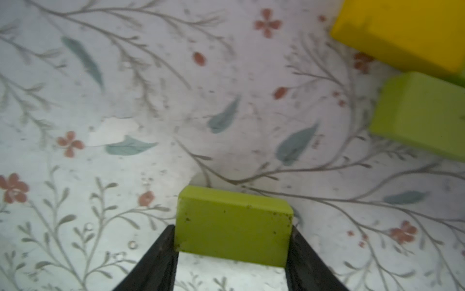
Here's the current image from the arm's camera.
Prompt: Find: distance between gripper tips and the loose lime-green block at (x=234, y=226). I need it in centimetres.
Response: The fingertips are 1.5 centimetres from the loose lime-green block at (x=234, y=226).

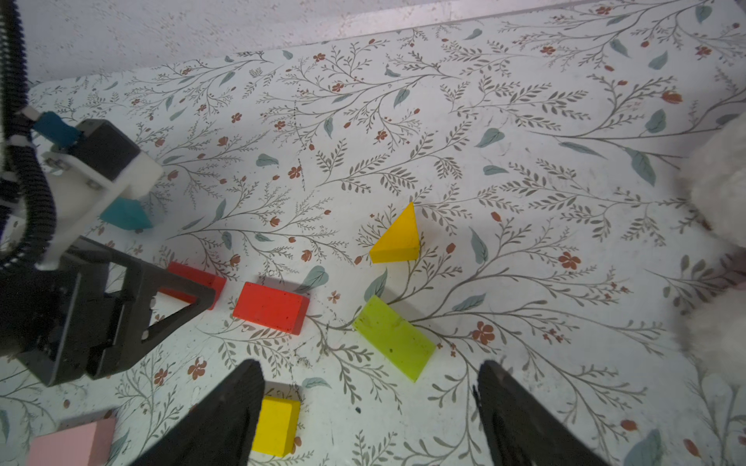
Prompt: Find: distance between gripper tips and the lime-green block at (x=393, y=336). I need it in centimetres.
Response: The fingertips are 10.9 centimetres from the lime-green block at (x=393, y=336).

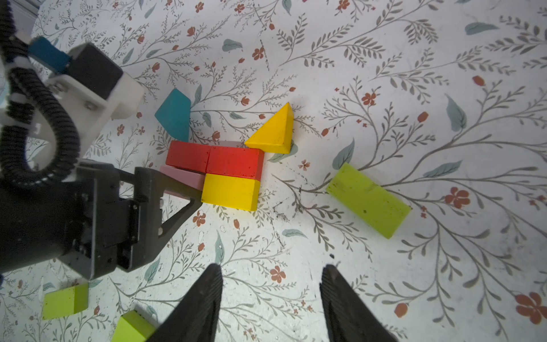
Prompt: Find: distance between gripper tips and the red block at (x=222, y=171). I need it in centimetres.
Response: The fingertips are 13.3 centimetres from the red block at (x=222, y=171).

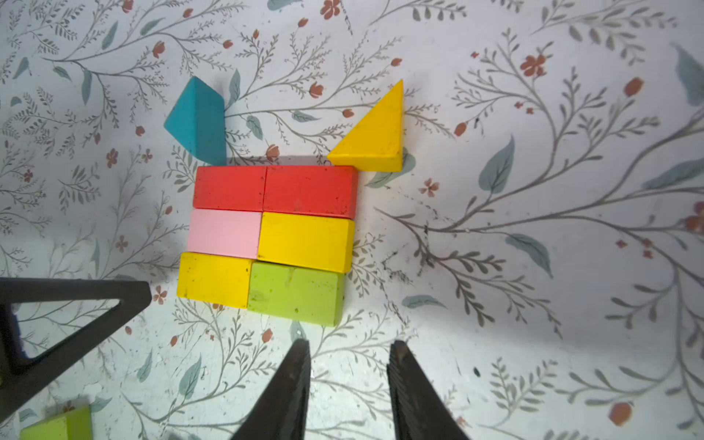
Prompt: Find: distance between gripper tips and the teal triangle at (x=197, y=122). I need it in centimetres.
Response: The fingertips are 17.4 centimetres from the teal triangle at (x=197, y=122).

